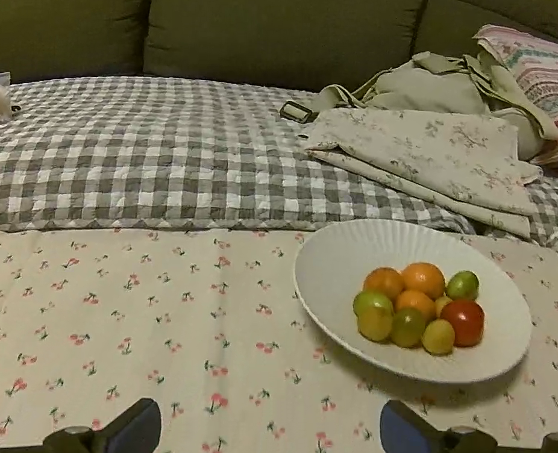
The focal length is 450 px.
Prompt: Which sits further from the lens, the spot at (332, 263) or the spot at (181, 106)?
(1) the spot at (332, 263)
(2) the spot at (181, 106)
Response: (2) the spot at (181, 106)

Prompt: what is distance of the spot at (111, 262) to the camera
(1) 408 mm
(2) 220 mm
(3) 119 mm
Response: (1) 408 mm

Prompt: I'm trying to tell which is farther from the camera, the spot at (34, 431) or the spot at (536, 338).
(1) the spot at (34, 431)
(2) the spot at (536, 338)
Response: (2) the spot at (536, 338)

